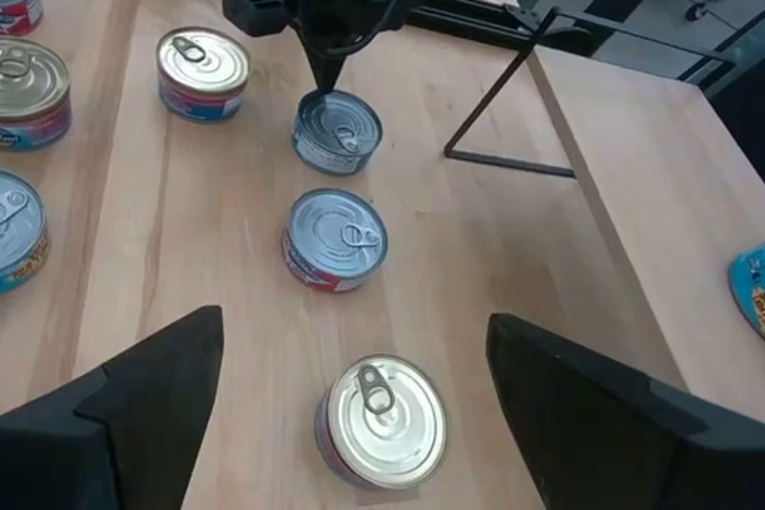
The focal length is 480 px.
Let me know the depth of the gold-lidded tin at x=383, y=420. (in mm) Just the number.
313
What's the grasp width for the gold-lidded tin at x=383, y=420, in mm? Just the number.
82
